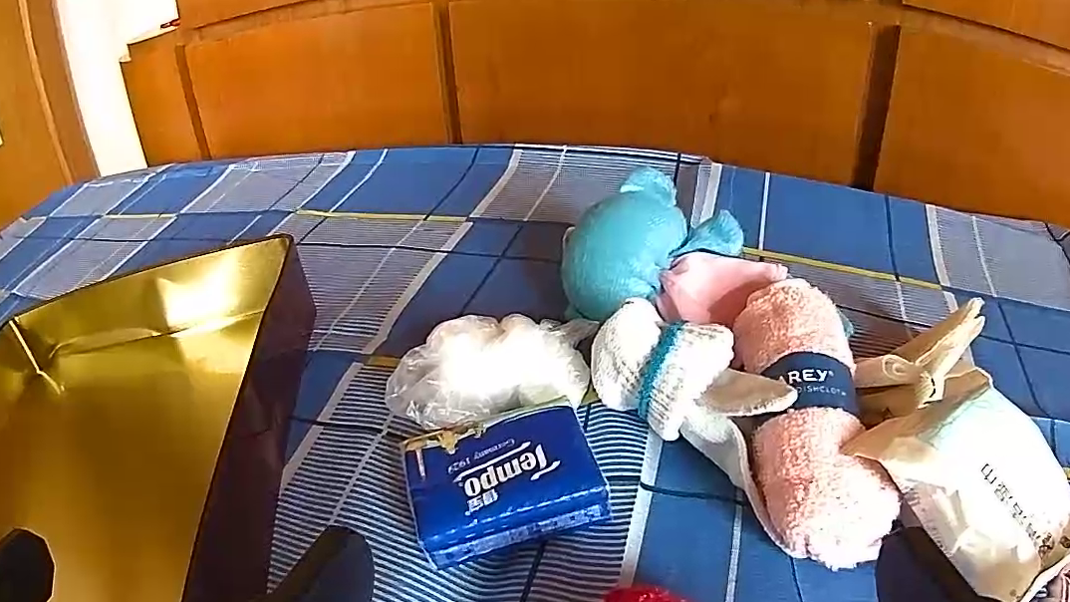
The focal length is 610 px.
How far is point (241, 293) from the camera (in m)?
0.334
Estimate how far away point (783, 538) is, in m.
0.212
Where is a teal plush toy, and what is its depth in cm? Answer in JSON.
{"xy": [628, 244], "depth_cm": 29.8}
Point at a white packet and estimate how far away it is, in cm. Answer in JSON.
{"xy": [994, 487], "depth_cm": 19.3}
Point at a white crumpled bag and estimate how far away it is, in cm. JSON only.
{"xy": [487, 364], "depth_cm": 26.0}
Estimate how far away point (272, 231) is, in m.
0.431
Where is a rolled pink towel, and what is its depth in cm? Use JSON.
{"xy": [816, 458], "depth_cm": 21.0}
